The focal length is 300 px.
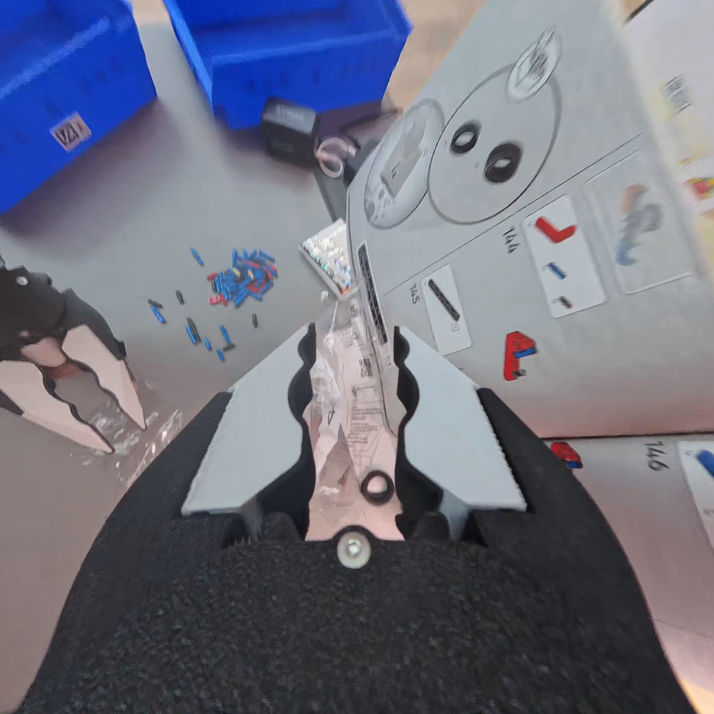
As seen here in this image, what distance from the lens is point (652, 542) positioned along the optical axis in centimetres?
13.7

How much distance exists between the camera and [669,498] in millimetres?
129

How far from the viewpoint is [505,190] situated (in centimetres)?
16.1

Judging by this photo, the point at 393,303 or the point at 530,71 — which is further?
the point at 393,303

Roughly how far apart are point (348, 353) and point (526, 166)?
0.18m

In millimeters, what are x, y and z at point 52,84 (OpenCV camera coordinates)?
(-332, -296, 326)

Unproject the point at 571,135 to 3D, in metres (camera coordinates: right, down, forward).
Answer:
(0.098, -0.101, 0.137)

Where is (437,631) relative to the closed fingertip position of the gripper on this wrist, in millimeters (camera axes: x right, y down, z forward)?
(11, 54, -110)

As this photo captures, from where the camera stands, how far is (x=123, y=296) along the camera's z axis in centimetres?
38.6

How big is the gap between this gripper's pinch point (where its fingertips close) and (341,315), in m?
0.12

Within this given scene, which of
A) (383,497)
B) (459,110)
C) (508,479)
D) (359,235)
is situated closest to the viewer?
(508,479)

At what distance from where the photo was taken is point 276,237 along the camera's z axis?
1.444ft

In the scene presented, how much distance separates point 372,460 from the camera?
410 mm

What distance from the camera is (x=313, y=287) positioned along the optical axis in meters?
0.44

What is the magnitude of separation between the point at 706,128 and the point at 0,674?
2.186 feet

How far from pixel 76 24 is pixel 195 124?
0.598 ft

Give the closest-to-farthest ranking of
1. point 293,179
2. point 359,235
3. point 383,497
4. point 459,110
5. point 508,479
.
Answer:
point 508,479, point 459,110, point 359,235, point 383,497, point 293,179

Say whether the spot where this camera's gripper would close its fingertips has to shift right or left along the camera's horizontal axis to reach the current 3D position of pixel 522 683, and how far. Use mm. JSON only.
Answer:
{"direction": "right", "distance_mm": 21}

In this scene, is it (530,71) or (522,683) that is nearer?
(522,683)

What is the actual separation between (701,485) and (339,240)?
1.416 feet

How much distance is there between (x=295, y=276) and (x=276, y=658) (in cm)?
43.4

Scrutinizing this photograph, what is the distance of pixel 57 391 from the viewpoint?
0.35 m

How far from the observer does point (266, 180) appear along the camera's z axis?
0.45m

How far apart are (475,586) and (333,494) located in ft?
1.22

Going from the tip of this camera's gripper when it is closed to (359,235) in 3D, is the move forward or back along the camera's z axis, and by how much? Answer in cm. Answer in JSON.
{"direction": "forward", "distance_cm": 10.9}

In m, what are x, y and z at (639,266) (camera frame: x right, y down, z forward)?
(0.115, -0.037, 0.122)

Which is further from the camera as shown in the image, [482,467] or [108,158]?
[108,158]
